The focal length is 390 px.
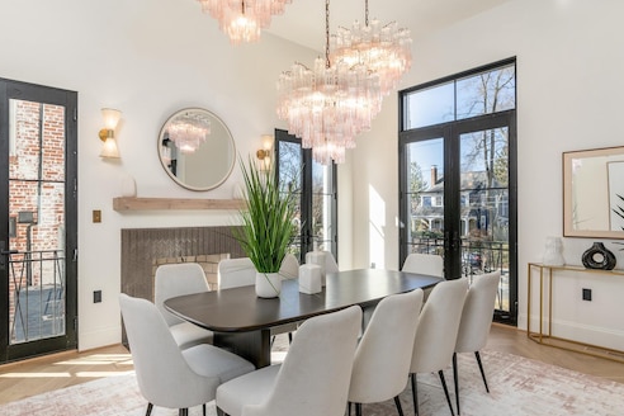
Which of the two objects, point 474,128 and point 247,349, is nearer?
point 247,349

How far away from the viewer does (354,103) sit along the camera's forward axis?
295 cm

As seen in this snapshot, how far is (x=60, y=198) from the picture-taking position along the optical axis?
3382 mm

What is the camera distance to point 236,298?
244 centimetres

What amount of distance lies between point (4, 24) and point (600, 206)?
18.1 ft

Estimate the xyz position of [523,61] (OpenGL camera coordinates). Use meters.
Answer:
(2.28, 1.59, -4.38)

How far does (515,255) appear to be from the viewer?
14.7 feet

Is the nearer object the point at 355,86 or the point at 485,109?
the point at 355,86

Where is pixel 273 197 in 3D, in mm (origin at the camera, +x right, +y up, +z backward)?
(-236, 64, -2334)

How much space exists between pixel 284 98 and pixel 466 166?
277 cm

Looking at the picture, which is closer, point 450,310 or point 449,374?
point 450,310

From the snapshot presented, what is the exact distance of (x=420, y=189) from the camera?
5.36 m

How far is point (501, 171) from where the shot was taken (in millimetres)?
4616

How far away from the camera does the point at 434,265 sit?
3.70m

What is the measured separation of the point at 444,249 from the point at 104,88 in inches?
169

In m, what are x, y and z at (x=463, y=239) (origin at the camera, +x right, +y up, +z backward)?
(1.86, -0.38, -4.93)

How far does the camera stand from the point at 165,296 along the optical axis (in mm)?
2625

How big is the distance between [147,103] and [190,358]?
2.83 m

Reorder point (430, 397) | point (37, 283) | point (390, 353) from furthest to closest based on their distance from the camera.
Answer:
1. point (37, 283)
2. point (430, 397)
3. point (390, 353)

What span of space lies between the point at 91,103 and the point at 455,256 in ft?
14.4

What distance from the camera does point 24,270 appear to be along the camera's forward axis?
3.18 metres

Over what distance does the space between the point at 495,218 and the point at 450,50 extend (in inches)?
85.2

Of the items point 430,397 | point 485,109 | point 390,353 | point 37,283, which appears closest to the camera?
point 390,353
